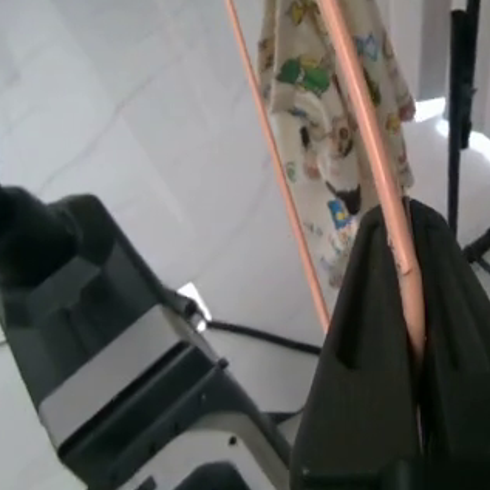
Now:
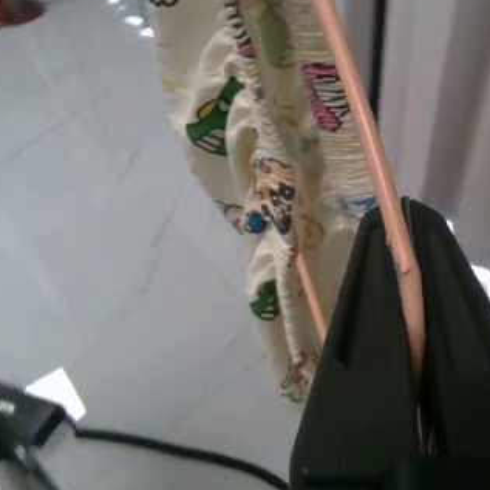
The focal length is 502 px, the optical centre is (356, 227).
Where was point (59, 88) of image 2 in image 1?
[177, 23]
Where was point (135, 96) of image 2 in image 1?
[244, 28]
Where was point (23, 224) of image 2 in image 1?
[151, 147]
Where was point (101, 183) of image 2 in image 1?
[215, 111]
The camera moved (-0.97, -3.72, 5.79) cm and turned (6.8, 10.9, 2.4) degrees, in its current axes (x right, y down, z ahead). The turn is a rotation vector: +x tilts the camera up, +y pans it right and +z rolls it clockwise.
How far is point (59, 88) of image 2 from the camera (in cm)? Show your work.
Same point in image 1: (177, 23)
Lens distortion: small
Corrected for the turn = (177, 23) rotated by (-6.8, -10.9, -2.4) degrees = (62, 84)
Parallax in y = 84 - 88 = -4 px, too small to triangulate
Depth ≈ 207.0 cm
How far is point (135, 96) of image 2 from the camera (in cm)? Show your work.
Same point in image 1: (244, 28)
Lens distortion: small
Corrected for the turn = (244, 28) rotated by (-6.8, -10.9, -2.4) degrees = (137, 91)
Parallax in y = 91 - 96 = -5 px, too small to triangulate
Depth ≈ 202.0 cm
